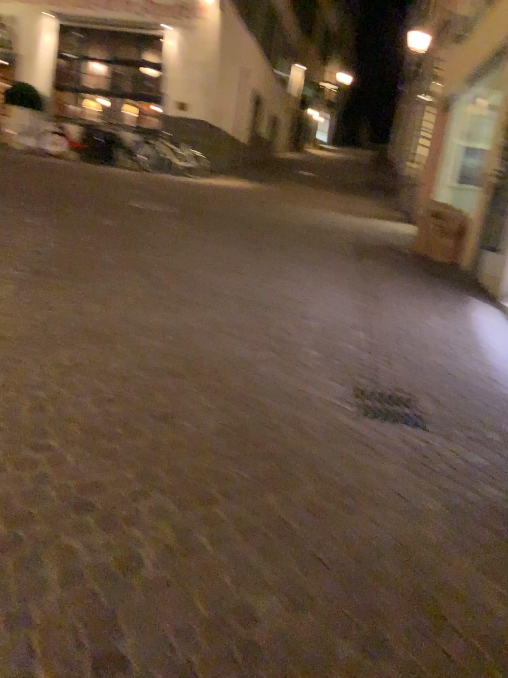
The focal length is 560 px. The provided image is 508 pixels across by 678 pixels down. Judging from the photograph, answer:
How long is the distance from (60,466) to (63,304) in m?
1.97

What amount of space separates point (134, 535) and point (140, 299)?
2.68 meters

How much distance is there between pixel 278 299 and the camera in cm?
497

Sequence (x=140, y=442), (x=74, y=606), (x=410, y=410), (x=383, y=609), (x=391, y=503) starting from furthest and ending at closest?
(x=410, y=410)
(x=140, y=442)
(x=391, y=503)
(x=383, y=609)
(x=74, y=606)

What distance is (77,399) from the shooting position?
269 cm

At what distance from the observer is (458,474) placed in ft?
8.43

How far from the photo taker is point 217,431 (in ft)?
8.61

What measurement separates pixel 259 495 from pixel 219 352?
1.55 metres

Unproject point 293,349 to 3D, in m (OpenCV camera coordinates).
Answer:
(0.28, 0.12, 3.89)

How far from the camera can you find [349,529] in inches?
80.4

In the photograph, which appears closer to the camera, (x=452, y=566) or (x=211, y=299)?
(x=452, y=566)

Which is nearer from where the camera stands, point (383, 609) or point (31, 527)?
point (383, 609)

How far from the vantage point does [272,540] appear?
192 centimetres

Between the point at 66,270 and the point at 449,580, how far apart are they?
3814 millimetres

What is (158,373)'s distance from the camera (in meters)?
3.15

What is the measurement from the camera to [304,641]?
1540 mm

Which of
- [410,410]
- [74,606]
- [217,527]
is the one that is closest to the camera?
[74,606]

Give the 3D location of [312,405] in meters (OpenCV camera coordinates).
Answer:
(0.33, 0.41, 3.10)

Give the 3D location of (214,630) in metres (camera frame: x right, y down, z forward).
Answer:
(-0.11, 0.81, 1.53)

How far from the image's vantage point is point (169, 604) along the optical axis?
159cm

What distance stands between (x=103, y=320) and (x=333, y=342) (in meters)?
1.67

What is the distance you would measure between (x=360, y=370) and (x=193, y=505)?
197 cm
